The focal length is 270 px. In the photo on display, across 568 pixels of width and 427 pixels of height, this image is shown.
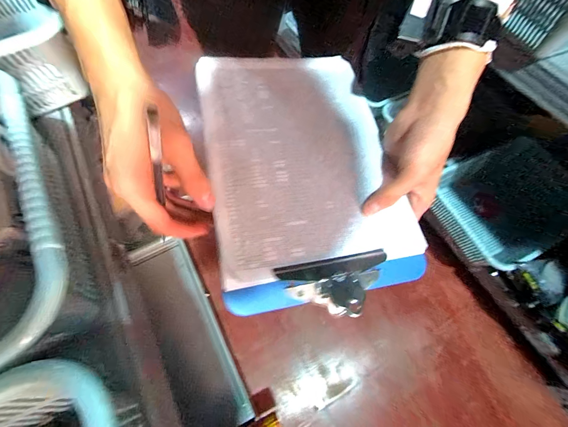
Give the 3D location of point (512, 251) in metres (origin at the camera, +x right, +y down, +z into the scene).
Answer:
(0.600, 0.100, 0.699)

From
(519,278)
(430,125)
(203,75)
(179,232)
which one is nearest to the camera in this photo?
(179,232)

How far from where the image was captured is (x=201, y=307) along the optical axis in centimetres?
72.0

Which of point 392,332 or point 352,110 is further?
point 392,332

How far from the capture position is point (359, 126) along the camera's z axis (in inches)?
13.24

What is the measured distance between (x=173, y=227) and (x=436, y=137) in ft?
0.87

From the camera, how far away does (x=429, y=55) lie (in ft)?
0.90

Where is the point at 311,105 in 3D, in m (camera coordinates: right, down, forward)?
(0.036, -0.141, 0.346)

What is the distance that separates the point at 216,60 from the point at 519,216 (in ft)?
2.89

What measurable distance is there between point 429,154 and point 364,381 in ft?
2.37

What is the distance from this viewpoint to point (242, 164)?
0.28m

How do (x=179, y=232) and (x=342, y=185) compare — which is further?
(x=342, y=185)

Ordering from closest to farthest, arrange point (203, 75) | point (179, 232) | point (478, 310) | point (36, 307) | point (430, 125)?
point (36, 307) → point (179, 232) → point (430, 125) → point (203, 75) → point (478, 310)

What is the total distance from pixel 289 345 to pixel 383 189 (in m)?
0.68

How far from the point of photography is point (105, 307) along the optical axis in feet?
0.94

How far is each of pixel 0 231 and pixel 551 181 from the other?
894 millimetres

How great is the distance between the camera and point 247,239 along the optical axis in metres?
0.26

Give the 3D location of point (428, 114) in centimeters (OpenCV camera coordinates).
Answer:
(14.5, -9.9, 26.7)

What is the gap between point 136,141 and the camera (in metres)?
0.20

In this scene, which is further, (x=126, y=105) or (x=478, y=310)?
(x=478, y=310)

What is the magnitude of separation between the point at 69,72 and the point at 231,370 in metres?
0.67

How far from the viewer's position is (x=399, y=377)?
796 mm

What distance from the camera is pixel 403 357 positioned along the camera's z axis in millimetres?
839
